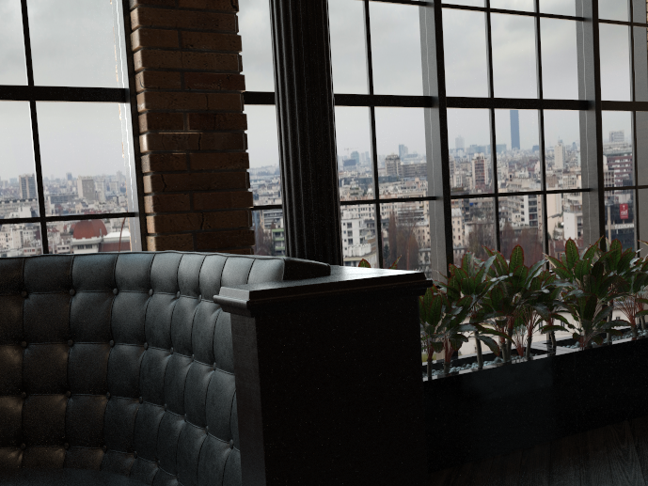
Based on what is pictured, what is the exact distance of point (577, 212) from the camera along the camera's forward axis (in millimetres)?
5241

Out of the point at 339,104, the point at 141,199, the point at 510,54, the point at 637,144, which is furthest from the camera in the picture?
the point at 637,144

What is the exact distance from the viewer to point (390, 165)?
4556mm

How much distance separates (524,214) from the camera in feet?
16.5

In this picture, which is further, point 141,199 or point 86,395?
point 141,199

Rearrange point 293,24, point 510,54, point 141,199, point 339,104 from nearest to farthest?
1. point 293,24
2. point 141,199
3. point 339,104
4. point 510,54

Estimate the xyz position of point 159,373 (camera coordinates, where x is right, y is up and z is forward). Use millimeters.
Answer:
(-509, -406, 2609)

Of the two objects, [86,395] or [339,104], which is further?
[339,104]

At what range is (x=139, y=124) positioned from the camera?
3.80 metres

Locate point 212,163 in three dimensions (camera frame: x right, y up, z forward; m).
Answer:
(-0.51, 0.36, 3.85)

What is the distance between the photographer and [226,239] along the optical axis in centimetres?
388

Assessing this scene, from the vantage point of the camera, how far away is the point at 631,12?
543cm

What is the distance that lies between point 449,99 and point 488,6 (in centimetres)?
63

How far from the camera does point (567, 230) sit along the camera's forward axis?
5202 mm

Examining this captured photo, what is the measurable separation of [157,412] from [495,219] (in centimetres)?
285

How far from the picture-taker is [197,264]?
2481mm

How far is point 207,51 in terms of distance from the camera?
12.6 ft

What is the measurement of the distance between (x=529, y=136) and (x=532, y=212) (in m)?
0.46

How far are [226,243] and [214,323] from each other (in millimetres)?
1610

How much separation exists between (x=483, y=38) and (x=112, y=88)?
2200 mm

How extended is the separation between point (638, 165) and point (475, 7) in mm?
1647

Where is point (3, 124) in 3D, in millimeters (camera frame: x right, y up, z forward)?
(-1346, 496, 3619)

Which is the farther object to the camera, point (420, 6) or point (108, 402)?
point (420, 6)
